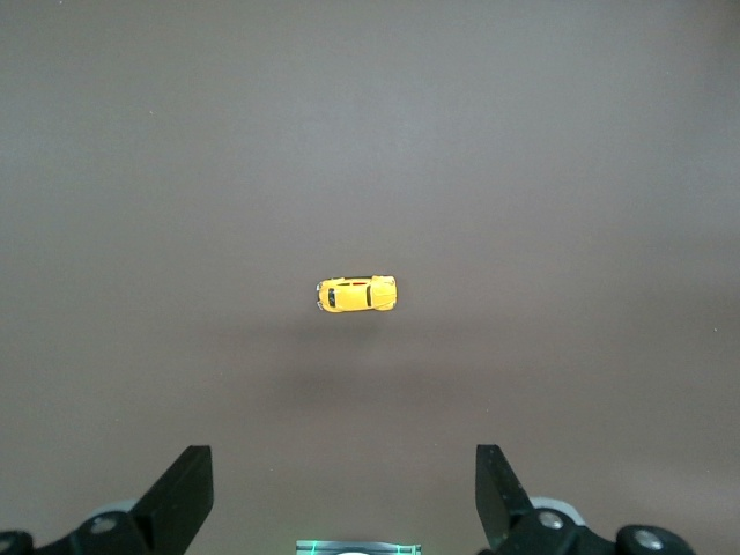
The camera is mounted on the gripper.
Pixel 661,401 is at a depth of 65.2 centimeters.
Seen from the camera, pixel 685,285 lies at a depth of 62.4 centimeters.
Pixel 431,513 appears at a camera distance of 68.3 centimeters.
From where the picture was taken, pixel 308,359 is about 64.6 centimeters away.
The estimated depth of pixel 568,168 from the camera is 59.9 centimeters.
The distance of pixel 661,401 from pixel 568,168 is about 37.0 centimeters.
